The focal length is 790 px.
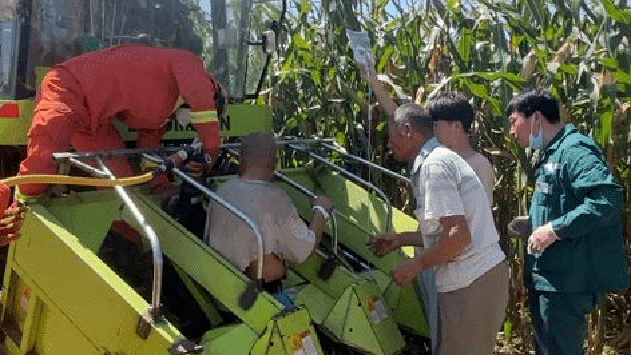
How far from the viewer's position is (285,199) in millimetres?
3680

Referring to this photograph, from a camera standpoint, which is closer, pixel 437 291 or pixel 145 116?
pixel 437 291

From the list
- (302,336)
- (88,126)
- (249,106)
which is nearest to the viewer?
(302,336)

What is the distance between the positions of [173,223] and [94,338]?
664 mm

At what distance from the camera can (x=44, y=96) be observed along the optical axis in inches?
152

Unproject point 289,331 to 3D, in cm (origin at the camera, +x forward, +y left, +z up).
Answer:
(308, 10, -60)

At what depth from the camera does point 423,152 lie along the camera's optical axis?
348cm

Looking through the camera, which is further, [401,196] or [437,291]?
[401,196]

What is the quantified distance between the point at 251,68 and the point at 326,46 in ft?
2.58

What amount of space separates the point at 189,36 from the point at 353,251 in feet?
5.54

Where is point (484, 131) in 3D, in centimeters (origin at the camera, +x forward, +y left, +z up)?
(497, -105, 28)

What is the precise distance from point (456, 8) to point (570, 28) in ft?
2.88

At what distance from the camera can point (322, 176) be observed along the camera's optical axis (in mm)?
4812

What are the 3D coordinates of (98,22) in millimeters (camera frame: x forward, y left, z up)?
(4490, 1230, 879)

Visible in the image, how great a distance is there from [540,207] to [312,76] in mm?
2715

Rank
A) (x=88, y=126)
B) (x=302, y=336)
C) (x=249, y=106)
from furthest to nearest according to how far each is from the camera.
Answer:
1. (x=249, y=106)
2. (x=88, y=126)
3. (x=302, y=336)

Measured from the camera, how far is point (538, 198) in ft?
11.9

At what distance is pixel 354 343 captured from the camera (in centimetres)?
349

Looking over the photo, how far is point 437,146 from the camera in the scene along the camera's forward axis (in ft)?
11.3

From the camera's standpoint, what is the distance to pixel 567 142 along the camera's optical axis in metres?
3.53

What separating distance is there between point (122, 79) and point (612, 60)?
2421 millimetres

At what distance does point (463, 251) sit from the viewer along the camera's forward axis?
3.26m

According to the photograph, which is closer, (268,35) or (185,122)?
(185,122)
